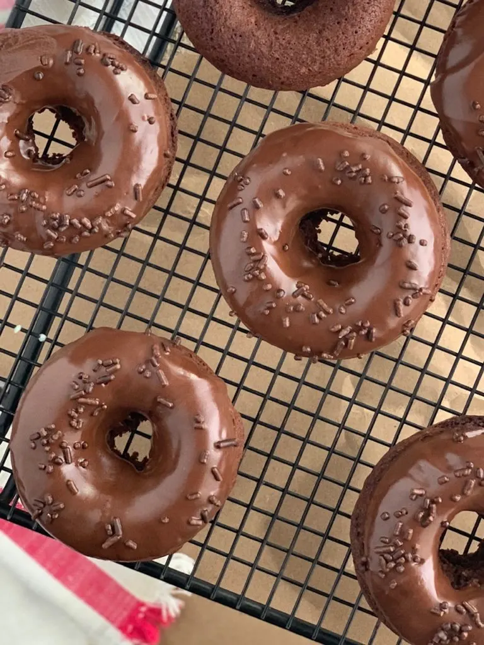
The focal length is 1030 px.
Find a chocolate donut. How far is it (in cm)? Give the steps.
Pixel: (303, 266)
Endpoints: (222, 191), (435, 293)
Span in the image = sqrt((435 - 222)**2 + (293 - 191)**2) = 236 px
Real span ~ 7.8 cm
Depth = focal length * real span / span in the image = 1030 * 7.8 / 236 = 34.0 cm
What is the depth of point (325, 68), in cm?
35.4
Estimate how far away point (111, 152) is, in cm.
34.1
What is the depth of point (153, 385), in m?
0.34
